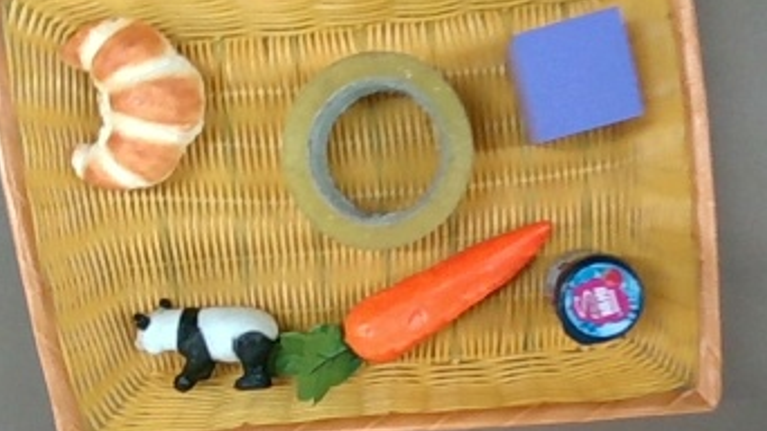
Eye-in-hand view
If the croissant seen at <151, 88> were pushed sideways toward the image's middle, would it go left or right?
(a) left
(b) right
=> b
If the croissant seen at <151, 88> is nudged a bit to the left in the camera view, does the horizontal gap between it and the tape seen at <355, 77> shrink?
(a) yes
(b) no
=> b
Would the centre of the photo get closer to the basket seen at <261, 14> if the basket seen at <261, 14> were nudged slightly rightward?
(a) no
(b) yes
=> b
